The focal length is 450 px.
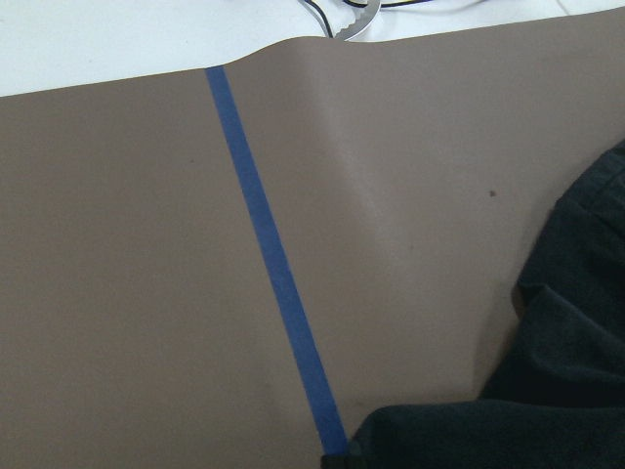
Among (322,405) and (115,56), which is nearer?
(322,405)

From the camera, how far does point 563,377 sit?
18.8 cm

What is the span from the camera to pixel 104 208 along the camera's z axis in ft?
0.68

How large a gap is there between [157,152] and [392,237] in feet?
0.40

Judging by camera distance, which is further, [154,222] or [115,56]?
[115,56]

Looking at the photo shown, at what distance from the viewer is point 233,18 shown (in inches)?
16.70

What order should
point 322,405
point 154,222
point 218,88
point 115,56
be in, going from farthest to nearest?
point 115,56, point 218,88, point 154,222, point 322,405

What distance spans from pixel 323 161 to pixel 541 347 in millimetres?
132

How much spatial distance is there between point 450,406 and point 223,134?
166mm

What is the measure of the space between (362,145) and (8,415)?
0.20 metres

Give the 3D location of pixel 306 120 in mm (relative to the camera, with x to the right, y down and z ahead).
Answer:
(-4, -63, 244)

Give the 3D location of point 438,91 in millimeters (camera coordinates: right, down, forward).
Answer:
(74, -86, 268)

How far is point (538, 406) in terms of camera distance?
0.18 metres

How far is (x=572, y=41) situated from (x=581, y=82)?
3.8 cm

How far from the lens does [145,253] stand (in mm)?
200

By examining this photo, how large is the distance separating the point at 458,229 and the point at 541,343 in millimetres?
65

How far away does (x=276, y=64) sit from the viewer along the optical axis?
0.847 ft

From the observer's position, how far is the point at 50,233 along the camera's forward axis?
0.20 metres

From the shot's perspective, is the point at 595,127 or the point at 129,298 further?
the point at 595,127

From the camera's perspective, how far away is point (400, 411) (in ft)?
0.57

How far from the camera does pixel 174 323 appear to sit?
188mm

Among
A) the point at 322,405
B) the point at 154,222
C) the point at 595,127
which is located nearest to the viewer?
the point at 322,405

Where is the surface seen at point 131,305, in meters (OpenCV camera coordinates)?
(-0.076, 0.028, 0.190)
